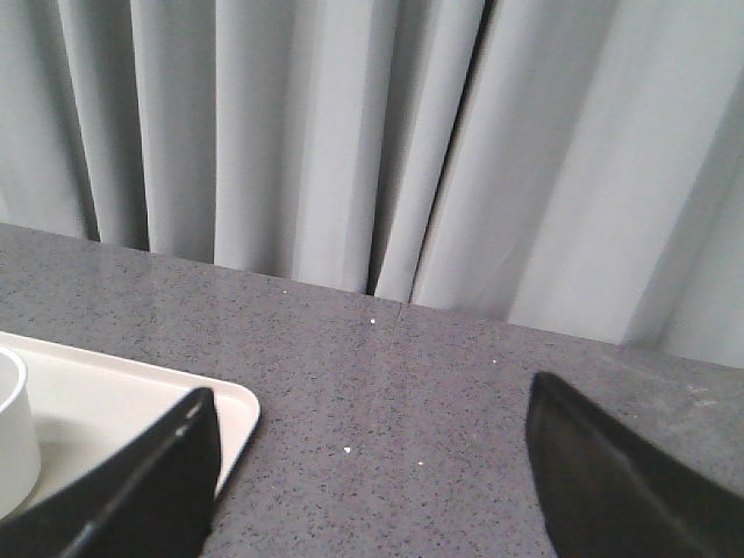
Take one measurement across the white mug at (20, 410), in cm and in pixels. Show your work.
Actual size ≈ 9.4 cm
Endpoints: (20, 357), (20, 502)
Size in the image = 502 - 357 = 145 px
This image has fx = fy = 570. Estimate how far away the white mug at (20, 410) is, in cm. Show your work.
Distance from the camera = focal length * actual size / size in the image = 570 * 9.4 / 145 = 37.0 cm
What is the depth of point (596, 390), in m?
0.557
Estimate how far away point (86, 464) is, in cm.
41.3
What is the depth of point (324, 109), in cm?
58.6
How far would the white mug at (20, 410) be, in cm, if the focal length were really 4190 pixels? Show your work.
Distance from the camera = focal length * actual size / size in the image = 4190 * 9.4 / 145 = 271.6 cm
